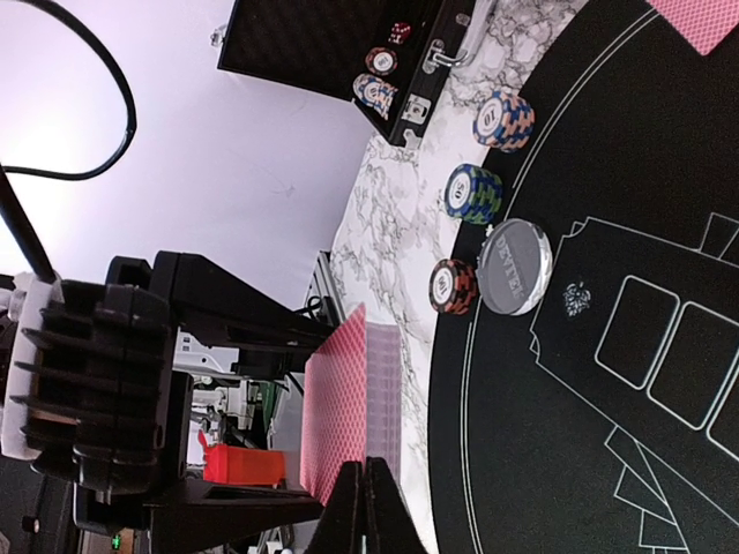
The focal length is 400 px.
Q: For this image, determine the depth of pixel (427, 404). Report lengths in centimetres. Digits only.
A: 31.2
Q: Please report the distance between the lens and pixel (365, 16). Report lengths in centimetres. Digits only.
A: 48.9
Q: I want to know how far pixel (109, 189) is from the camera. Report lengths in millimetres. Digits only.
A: 578
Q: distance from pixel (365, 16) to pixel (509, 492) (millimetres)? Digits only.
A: 580
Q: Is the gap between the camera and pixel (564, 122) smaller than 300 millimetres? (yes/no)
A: Yes.
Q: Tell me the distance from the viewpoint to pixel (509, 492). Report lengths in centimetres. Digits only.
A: 20.4
